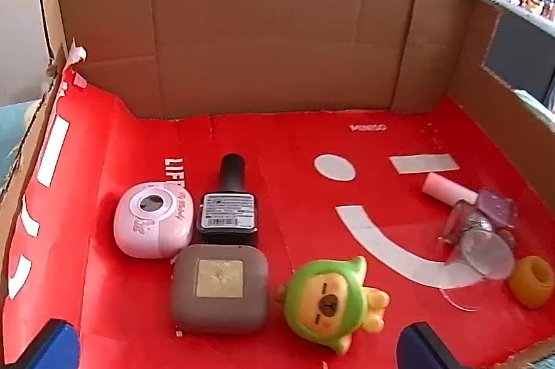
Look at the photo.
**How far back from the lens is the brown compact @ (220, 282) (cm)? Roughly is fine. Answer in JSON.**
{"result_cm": 19}

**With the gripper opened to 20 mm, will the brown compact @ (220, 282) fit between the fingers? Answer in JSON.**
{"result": false}

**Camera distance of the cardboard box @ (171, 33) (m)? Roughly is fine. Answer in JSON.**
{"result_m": 0.27}

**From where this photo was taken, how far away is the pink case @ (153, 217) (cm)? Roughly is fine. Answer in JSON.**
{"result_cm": 21}

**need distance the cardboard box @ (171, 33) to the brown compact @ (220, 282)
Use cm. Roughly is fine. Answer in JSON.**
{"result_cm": 19}

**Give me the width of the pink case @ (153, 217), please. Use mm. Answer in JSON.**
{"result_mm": 45}

